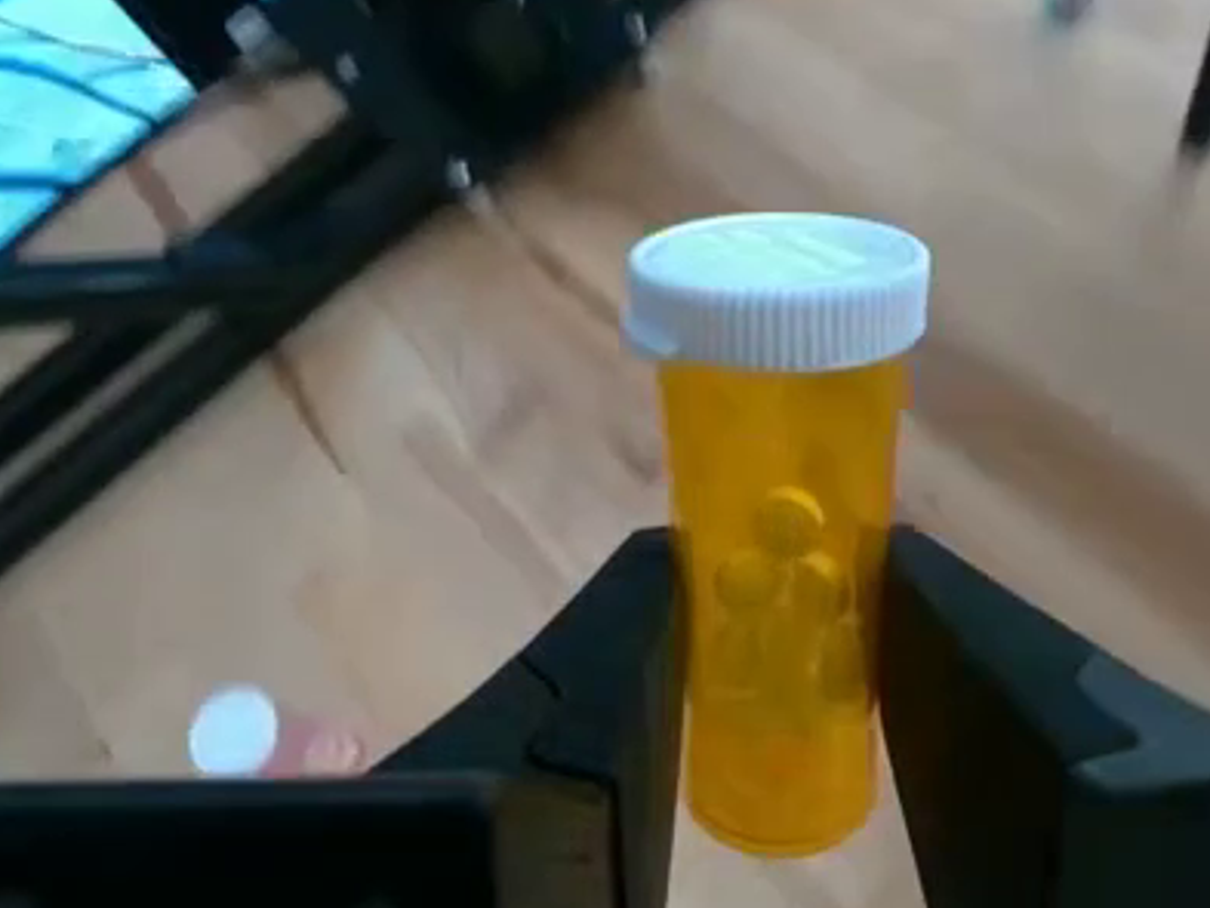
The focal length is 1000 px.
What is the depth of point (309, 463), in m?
0.416
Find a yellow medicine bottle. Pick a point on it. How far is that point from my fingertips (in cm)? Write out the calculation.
Where the fingertips would meet: pixel (784, 567), depth ≈ 10.9 cm
Yellow medicine bottle: pixel (774, 318), depth ≈ 8.5 cm
Forward = object depth − fingertip depth = 8.5 − 10.9 = -2.4 cm
Right of the fingertips ≈ -0.3 cm
Down from the fingertips ≈ -2.5 cm
Distance = √(forward² + right² + down²) = √((-2.4)² + (-0.3)² + (-2.5)²) = 3.5 cm
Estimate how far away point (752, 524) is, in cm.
9.3
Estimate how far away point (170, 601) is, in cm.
40.1
